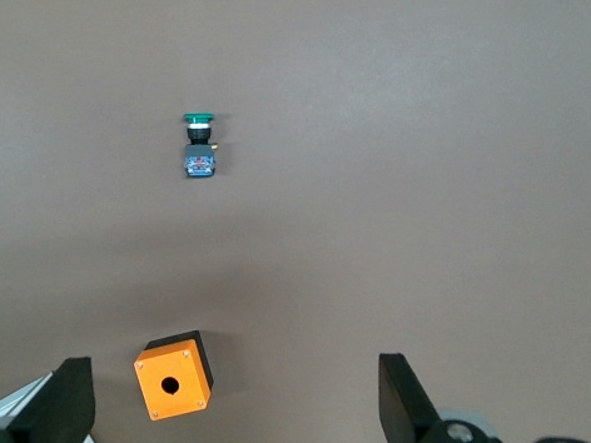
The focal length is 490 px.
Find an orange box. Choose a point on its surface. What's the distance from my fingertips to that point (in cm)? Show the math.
Where the fingertips would meet: at (236, 363), depth ≈ 16.4 cm
Orange box: at (174, 378), depth ≈ 59.3 cm
Ahead = object depth - fingertip depth = 59.3 - 16.4 = 42.9 cm
Right of the fingertips ≈ -10.4 cm
Down from the fingertips ≈ 17.5 cm
Distance = √(ahead² + right² + down²) = √(42.9² + (-10.4)² + 17.5²) = 47.5 cm
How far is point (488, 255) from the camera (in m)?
0.618
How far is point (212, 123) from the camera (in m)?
0.619
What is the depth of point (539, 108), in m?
0.598
